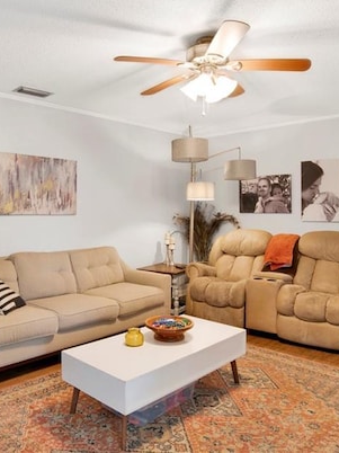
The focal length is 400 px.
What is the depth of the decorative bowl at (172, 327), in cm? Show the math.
Opposite edges: (145, 324), (193, 324)
Real span ≈ 33.0 cm
Span in the image = 193 - 145 = 48 px
Depth = focal length × real span / span in the image = 400 × 33.0 / 48 = 275.0 cm
